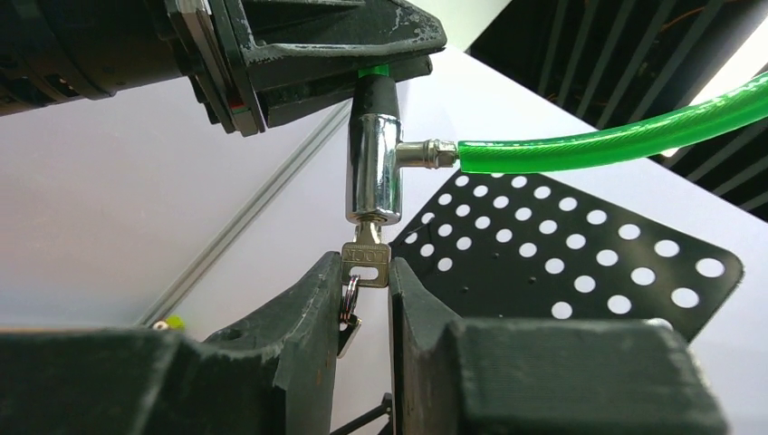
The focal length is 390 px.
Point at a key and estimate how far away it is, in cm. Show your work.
Pixel: (366, 253)
Opposite edges: (341, 255), (389, 255)
Size in the image = 389 - 341 = 48 px
True size ~ 1.7 cm
Distance from the camera = focal length * true size / size in the image = 390 * 1.7 / 48 = 13.8 cm
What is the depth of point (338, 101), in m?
0.170
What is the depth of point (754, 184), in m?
2.104
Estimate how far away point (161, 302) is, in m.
0.858
